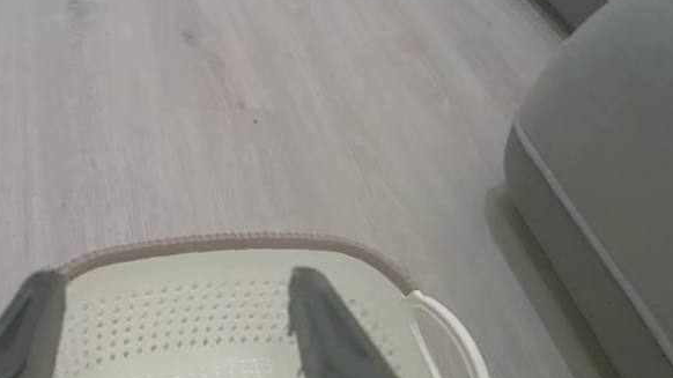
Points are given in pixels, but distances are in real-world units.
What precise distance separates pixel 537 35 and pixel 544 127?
23.59 inches

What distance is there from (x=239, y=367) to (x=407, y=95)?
56.4 cm

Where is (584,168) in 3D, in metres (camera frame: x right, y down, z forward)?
(0.249, -0.021, 0.659)

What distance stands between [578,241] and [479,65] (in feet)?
1.627

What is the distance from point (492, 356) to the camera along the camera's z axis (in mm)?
652

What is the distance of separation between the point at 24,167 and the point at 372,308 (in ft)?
1.341

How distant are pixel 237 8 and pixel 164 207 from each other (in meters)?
0.464

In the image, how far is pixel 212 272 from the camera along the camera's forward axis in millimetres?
436

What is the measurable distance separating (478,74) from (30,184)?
0.772 metres

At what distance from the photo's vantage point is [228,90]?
79.2 cm

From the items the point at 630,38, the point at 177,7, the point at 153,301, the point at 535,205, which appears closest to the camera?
the point at 153,301

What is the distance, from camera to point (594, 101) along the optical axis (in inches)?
25.69

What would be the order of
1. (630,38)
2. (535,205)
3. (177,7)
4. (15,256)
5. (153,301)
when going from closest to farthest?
(153,301), (15,256), (630,38), (535,205), (177,7)

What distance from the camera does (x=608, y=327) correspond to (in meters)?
0.650

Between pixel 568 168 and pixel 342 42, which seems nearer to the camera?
pixel 568 168

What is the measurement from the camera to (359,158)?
0.794 meters

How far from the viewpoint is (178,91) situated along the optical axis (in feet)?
2.474

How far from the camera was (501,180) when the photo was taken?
870 mm

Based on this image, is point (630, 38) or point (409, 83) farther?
point (409, 83)

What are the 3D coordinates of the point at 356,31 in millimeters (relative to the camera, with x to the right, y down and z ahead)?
(29, -271, 1018)

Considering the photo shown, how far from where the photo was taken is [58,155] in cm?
60.4

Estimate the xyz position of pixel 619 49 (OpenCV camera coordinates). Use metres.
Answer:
(0.270, -0.137, 0.637)

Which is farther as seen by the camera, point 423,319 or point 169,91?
point 169,91
